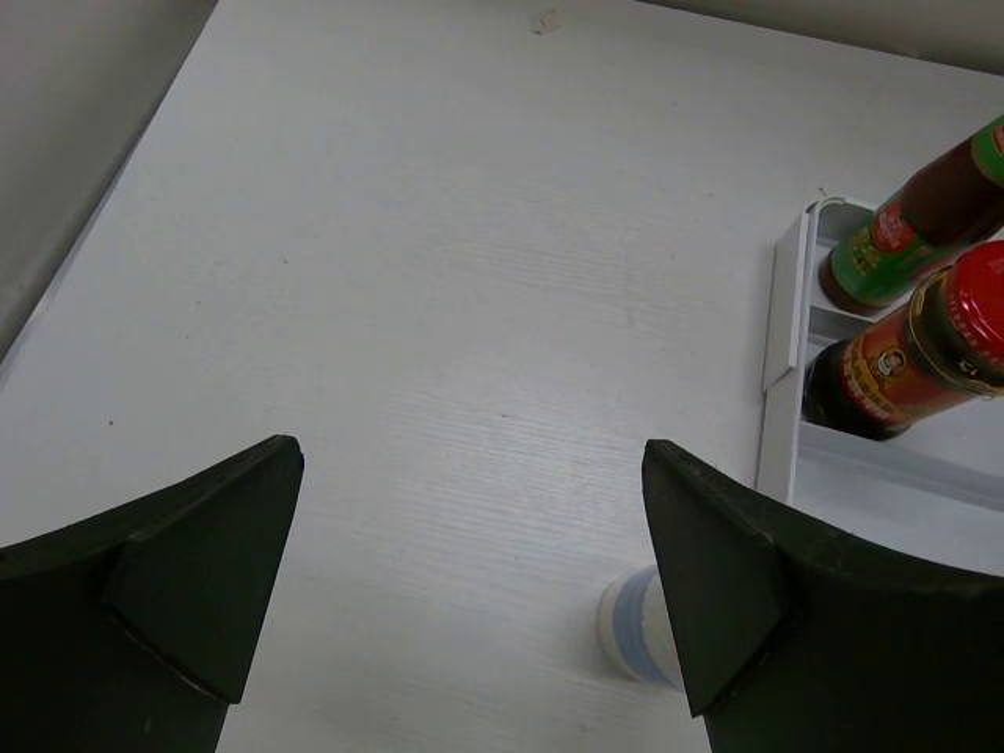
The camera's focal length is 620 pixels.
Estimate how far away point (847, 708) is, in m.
0.064
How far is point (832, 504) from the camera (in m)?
0.369
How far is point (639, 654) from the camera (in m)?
0.278
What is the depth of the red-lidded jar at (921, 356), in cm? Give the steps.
Real size ≈ 5.4 cm
Endpoints: (892, 312), (954, 404)
Apparent size = sqrt((954 - 892)^2 + (404 - 312)^2) = 111 px
Distance from the camera = focal length * real size / apparent size = 620 * 5.4 / 111 = 30.2 cm
